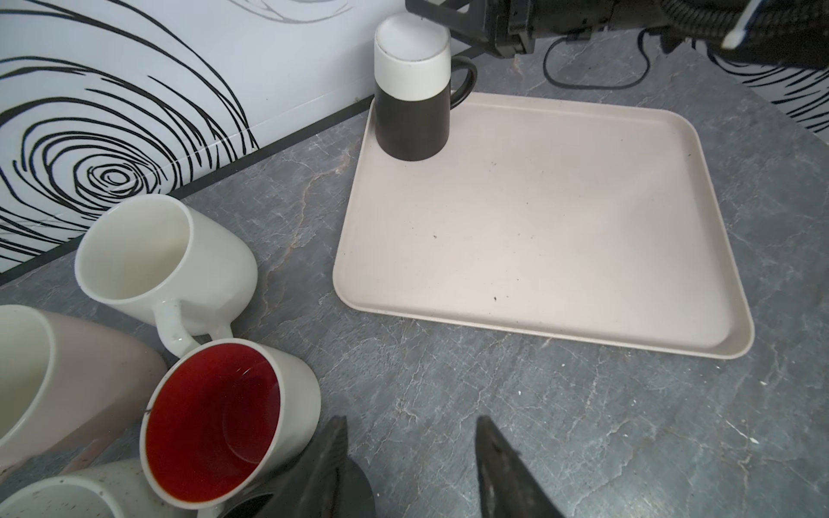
To look directly at the beige tray near column 554, row 229, should a person sharing the camera's viewpoint turn right or left?
Right

To hold on to the part of the beige tray near column 554, row 229 with a single half-width crop, which side should I cut away, right or left?
Left

